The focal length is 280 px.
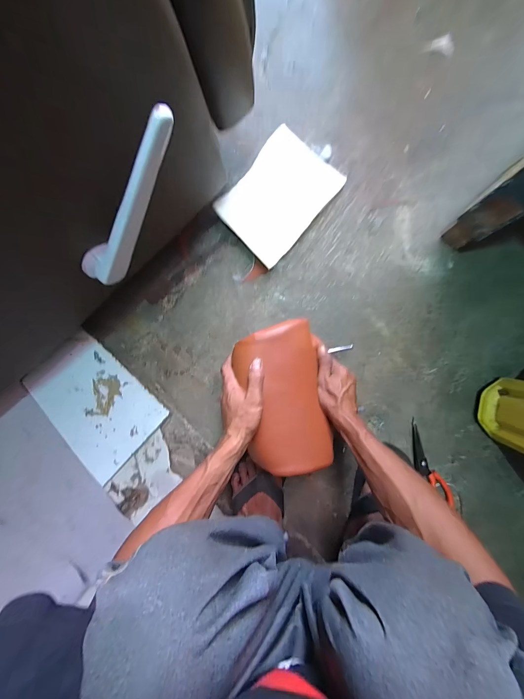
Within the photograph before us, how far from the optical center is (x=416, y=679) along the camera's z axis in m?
0.165

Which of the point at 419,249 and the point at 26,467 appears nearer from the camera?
the point at 419,249

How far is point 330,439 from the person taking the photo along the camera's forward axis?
0.480 m

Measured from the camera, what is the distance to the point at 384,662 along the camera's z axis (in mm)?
171

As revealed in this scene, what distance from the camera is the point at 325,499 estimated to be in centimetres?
57.7

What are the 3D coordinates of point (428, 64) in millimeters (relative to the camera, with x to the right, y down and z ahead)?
(302, -516, 511)

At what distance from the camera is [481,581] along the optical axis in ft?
0.919

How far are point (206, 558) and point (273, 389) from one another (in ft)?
0.865

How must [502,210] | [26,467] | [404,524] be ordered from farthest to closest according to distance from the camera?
[26,467] → [502,210] → [404,524]

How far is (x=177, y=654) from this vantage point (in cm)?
17.5

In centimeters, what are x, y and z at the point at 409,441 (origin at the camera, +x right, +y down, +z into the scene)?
(28.5, 17.8, 54.5)

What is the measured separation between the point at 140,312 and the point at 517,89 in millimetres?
810

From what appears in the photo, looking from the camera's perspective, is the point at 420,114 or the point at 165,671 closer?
the point at 165,671

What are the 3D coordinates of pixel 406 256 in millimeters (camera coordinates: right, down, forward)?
(273, -175, 533)

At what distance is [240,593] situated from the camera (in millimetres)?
221

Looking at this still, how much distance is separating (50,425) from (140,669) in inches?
23.72

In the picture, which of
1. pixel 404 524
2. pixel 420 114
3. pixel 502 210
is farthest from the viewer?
pixel 420 114

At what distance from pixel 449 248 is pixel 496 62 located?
0.319 m

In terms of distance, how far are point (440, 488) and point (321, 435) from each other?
0.281 metres

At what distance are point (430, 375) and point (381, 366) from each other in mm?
90

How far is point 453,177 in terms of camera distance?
20.34 inches

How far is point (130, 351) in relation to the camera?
60.5 centimetres

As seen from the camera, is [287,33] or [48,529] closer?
[287,33]
